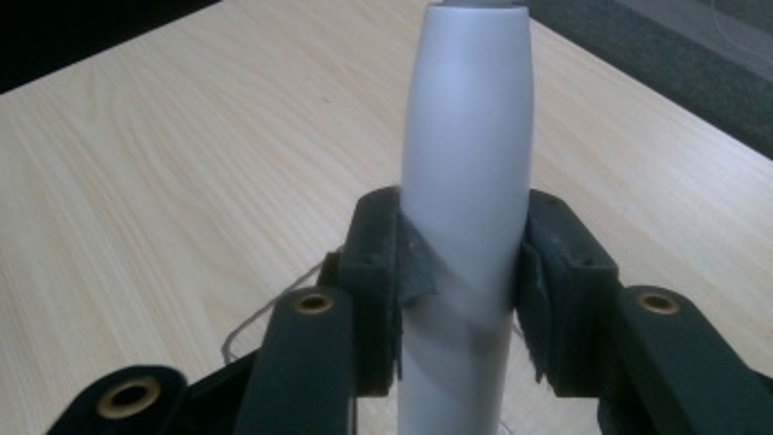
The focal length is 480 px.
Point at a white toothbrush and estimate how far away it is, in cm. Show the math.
Location: (466, 183)
Endpoints: (400, 189), (527, 197)
Size in the image = √((527 − 400)² + (197 − 189)²) = 127 px
True size ≈ 2.4 cm
Depth = focal length × true size ÷ size in the image = 480 × 2.4 ÷ 127 = 9.1 cm
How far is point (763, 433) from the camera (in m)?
0.048
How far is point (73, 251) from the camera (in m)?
0.306
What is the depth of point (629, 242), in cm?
30.4
